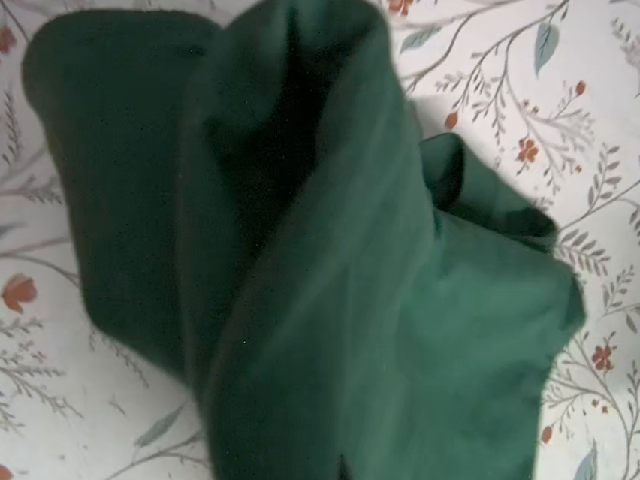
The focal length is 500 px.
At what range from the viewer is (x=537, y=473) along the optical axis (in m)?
0.295

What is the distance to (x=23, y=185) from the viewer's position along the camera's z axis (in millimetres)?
228

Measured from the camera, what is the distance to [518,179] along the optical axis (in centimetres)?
29.1

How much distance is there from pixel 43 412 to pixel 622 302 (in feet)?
1.006

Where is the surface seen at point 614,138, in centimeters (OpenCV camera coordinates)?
(17.1, -5.8, 30.5)

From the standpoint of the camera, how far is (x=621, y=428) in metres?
0.308

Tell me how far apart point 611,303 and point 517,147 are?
97mm

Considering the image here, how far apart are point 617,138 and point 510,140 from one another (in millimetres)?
69

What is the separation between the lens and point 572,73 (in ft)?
0.978

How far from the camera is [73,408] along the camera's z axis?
0.778 feet

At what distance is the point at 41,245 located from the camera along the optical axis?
0.231m

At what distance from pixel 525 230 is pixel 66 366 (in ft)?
0.787

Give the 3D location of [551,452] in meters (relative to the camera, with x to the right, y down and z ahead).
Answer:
(0.121, 0.102, 0.297)

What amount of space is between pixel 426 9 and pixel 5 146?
0.752ft

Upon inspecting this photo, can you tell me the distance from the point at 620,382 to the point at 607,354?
0.054ft

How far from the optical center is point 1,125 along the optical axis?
8.85 inches

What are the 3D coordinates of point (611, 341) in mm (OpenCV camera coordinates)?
(160, 49, 305)

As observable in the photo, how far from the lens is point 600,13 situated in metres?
0.302
